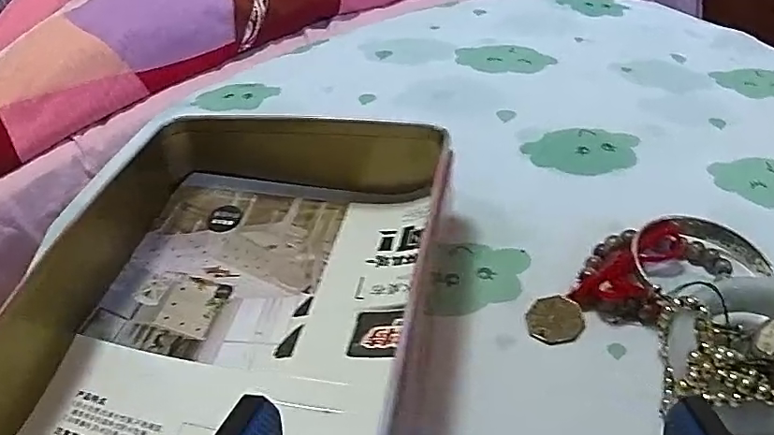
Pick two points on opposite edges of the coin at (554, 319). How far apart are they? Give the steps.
Physical size ≈ 2.3 cm
Edge pixels: (526, 326), (583, 314)
Apparent size = √((583 − 526)² + (326 − 314)²) = 58 px
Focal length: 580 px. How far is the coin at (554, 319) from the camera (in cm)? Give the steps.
Depth = focal length × physical size ÷ apparent size = 580 × 2.3 ÷ 58 = 23.0 cm
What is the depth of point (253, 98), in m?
0.358
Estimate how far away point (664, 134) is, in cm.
32.6
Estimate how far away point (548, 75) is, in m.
0.378
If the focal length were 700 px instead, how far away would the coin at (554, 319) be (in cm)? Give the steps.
Depth = focal length × physical size ÷ apparent size = 700 × 2.3 ÷ 58 = 27.8 cm
